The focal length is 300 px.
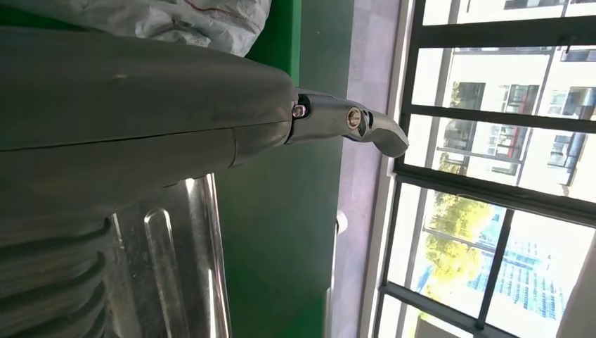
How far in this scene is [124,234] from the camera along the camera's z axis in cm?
26.4
